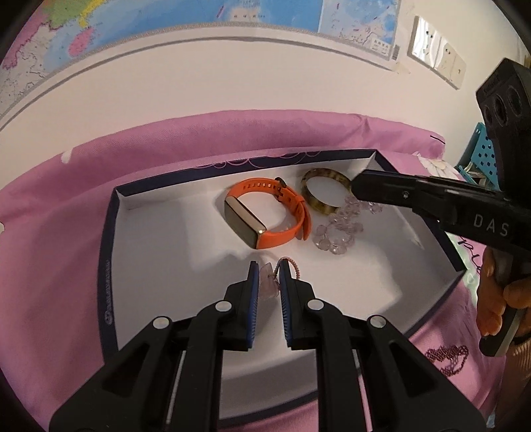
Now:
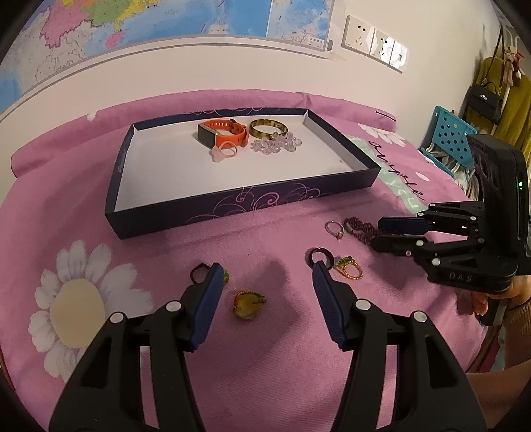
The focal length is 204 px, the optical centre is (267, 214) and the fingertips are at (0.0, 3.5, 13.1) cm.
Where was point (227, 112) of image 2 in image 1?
[268, 161]
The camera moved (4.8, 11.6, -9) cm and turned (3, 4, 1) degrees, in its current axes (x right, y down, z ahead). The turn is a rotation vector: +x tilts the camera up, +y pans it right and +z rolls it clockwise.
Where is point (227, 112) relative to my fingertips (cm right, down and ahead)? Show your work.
Match in image 1: (268, 161)
Lens distortion: too large to triangulate
Depth by eye ≈ 28.0 cm
Right of the camera ≈ -6.1 cm
Down from the camera ≈ -15.6 cm
Offset = (right, down, depth) - fingertips = (-6.1, -15.6, 28.0) - (0.0, 3.5, 13.1) = (-6.1, -19.1, 14.9) cm
Between the fingers? no
